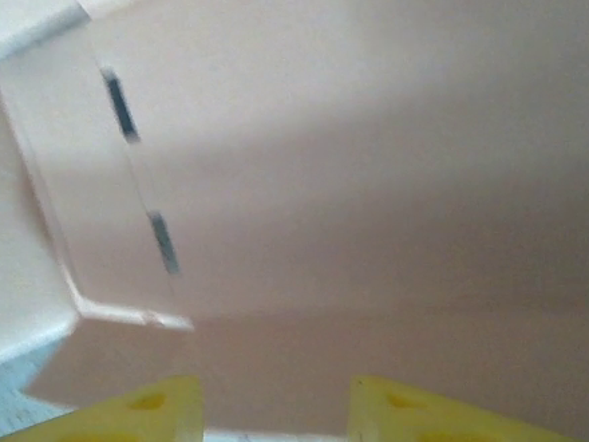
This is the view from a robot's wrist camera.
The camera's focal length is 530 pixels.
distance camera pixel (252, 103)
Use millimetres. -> Estimated at 160 millimetres.
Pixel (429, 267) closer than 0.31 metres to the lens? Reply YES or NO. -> YES.
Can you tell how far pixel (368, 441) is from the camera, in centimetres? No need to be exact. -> Roughly 8 centimetres.
